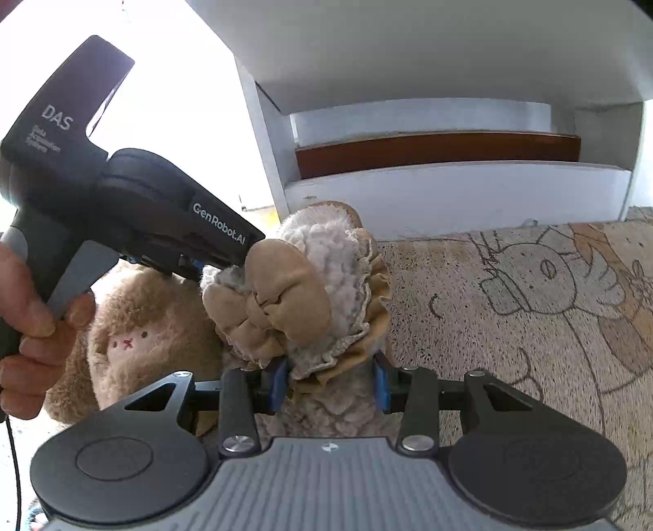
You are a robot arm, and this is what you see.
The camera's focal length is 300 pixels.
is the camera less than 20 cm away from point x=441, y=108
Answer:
no
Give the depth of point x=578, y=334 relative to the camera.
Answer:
19.4 cm or so.
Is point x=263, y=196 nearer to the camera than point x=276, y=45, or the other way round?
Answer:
It looks like point x=276, y=45 is nearer.
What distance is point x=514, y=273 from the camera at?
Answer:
That's 26.1 cm.
